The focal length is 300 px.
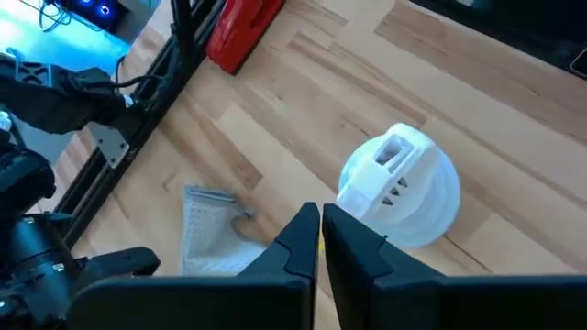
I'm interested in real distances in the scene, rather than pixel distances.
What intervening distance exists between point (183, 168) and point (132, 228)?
141 mm

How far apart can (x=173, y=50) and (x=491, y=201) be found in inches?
18.39

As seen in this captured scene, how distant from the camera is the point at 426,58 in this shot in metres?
0.326

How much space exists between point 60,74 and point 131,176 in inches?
7.43

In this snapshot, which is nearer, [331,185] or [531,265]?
[531,265]

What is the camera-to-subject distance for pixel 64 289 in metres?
0.236

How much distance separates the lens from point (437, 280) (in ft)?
0.125

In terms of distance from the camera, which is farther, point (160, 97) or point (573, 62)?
point (160, 97)

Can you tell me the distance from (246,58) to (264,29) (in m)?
0.048

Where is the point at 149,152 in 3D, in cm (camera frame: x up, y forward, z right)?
(2.6, 49.8, -24.7)

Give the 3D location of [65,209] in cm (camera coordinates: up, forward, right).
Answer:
(-7.9, 55.5, -43.5)

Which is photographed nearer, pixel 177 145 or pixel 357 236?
pixel 357 236

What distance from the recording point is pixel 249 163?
403 millimetres

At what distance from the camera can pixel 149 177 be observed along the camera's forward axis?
0.486m

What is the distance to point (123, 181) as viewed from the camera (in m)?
0.514

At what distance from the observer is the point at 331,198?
1.132 feet

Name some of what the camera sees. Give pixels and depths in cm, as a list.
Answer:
- cloth (211, 233): 34.4 cm

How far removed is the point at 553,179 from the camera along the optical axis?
261 mm
